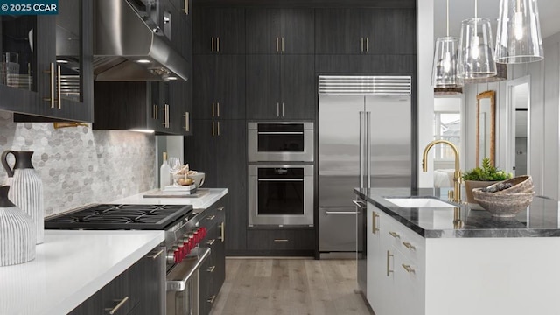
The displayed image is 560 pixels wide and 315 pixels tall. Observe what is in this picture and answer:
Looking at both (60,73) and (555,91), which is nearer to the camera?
(60,73)

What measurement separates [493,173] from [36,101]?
2375 millimetres

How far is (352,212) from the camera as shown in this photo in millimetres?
5332

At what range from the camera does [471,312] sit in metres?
2.11

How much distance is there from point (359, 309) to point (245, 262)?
5.82 ft

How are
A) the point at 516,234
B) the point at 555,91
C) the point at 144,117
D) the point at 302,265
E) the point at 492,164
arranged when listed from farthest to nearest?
the point at 492,164 → the point at 555,91 → the point at 302,265 → the point at 144,117 → the point at 516,234

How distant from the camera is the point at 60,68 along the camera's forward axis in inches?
66.6

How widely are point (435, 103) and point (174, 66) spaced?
9156mm

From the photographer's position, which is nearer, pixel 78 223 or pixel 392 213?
pixel 78 223

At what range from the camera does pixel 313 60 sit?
17.6ft

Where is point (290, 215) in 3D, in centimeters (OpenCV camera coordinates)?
(12, 65, 534)

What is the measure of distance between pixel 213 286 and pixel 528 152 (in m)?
6.27

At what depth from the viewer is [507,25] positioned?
2.03 metres

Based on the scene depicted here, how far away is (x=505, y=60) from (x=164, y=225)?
5.63 ft

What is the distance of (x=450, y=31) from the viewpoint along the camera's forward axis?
23.2 ft

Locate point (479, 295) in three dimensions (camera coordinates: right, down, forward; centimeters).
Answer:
(88, 61, 210)

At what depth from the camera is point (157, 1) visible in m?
2.90

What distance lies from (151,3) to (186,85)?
118cm

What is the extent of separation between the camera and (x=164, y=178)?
13.0 ft

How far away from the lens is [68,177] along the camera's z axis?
2.63 m

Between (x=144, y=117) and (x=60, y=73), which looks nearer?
(x=60, y=73)

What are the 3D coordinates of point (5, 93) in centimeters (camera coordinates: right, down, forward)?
(-77, -18, 134)

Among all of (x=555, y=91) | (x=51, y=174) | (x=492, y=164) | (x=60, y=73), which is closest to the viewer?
(x=60, y=73)
